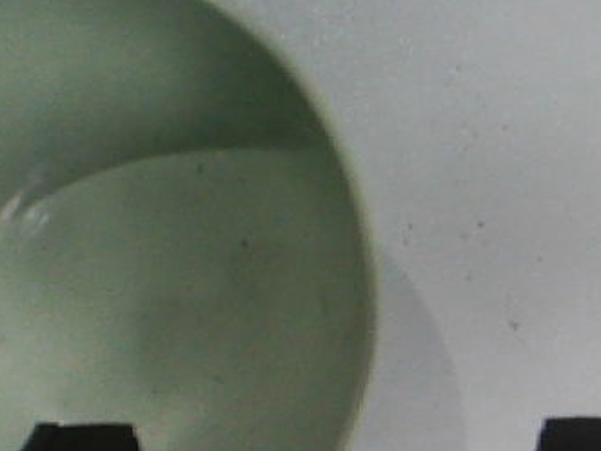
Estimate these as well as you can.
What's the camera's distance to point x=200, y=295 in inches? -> Approximately 9.2 inches
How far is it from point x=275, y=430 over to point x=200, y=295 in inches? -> Approximately 1.6 inches
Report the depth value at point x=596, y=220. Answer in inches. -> Approximately 8.8 inches
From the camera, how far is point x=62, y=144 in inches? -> Approximately 9.1 inches
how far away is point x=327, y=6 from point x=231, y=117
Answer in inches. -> Approximately 1.6 inches
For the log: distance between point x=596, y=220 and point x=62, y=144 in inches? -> Approximately 5.4 inches
